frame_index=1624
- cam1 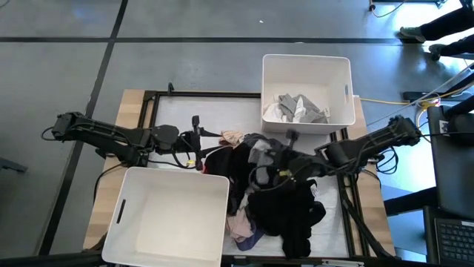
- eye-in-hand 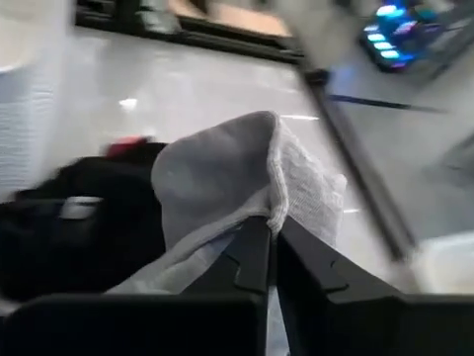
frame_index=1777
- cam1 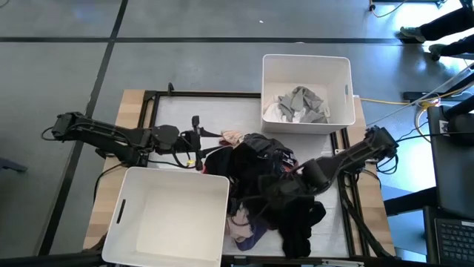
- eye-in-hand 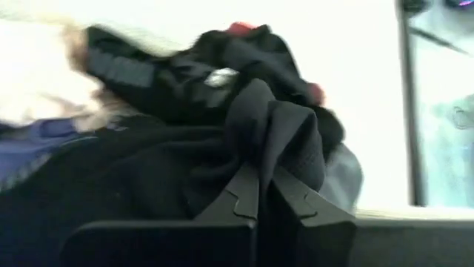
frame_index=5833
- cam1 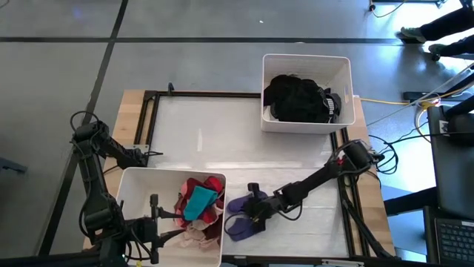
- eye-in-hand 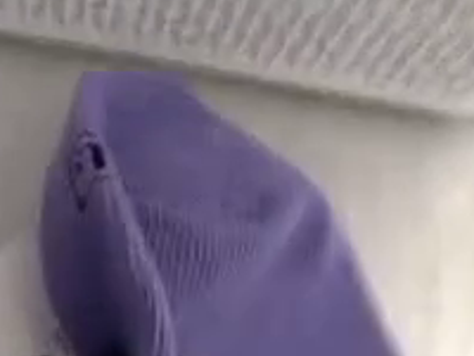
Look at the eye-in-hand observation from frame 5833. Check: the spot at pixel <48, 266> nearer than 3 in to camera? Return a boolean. False
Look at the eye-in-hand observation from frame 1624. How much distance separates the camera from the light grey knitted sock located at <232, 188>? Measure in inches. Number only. 5
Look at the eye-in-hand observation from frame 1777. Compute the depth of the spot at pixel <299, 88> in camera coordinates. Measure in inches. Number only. 11
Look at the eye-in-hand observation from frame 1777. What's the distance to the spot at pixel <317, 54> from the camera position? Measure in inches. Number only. 17
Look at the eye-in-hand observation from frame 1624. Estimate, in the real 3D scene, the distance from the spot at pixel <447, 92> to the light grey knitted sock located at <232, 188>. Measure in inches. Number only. 152
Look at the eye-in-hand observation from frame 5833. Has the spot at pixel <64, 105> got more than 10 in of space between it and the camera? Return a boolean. False
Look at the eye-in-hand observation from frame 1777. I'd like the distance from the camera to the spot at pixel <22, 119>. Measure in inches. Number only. 8
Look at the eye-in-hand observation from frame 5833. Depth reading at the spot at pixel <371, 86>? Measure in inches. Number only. 6
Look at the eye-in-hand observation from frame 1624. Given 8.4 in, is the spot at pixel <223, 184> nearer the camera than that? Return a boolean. True
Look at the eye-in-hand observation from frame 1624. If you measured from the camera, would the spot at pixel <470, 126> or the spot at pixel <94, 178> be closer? spot at pixel <94, 178>
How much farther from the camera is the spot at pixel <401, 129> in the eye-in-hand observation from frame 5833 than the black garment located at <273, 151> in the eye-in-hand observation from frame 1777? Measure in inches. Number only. 3
